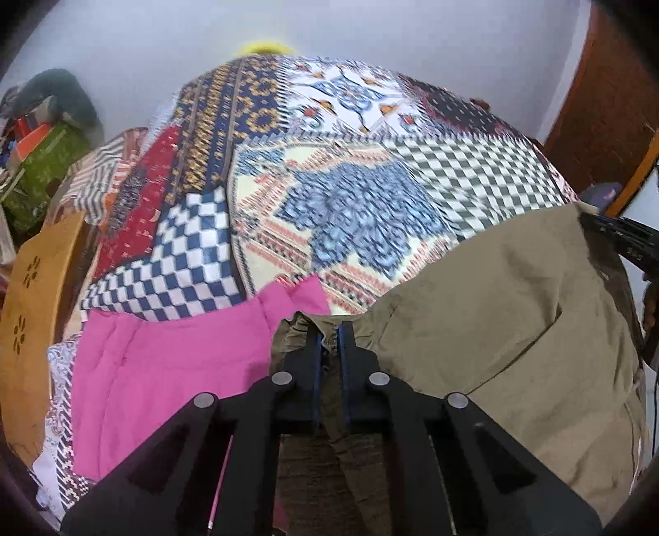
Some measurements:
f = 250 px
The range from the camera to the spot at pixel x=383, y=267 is one hundred seventy millimetres.
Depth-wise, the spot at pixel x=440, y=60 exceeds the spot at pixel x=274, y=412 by eight hundred fifty-three millimetres.
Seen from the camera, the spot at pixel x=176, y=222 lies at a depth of two hundred seven millimetres.
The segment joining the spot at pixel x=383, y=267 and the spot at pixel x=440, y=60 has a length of one thousand four hundred twenty-five millimetres.
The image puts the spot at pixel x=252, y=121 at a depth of two hundred sixty-three millimetres.
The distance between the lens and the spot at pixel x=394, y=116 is three hundred one millimetres.
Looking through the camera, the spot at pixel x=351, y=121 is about two hundred eighty-seven millimetres away.
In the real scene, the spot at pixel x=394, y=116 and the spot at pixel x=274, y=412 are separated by three hundred sixty millimetres, point to point.
